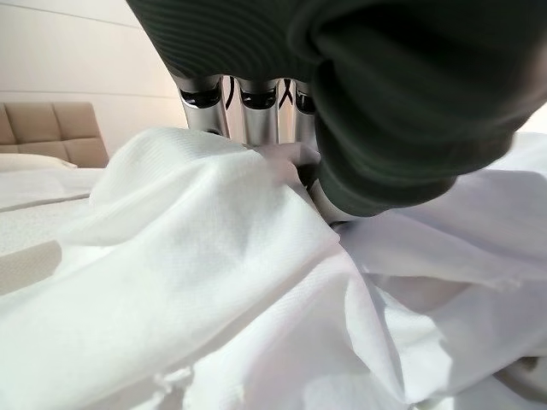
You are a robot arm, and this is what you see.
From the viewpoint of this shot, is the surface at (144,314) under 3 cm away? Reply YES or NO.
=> NO
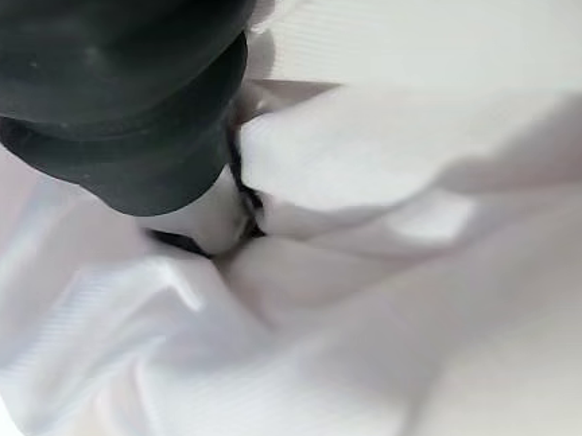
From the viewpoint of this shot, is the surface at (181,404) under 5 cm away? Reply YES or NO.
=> NO
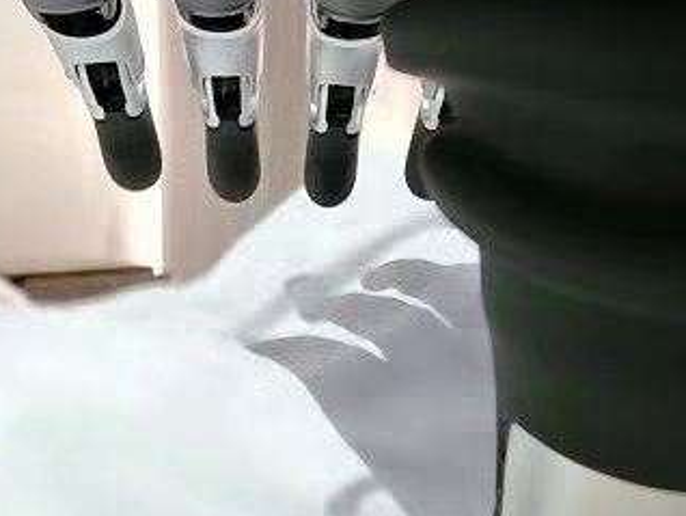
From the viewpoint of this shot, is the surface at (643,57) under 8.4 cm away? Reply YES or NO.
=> YES
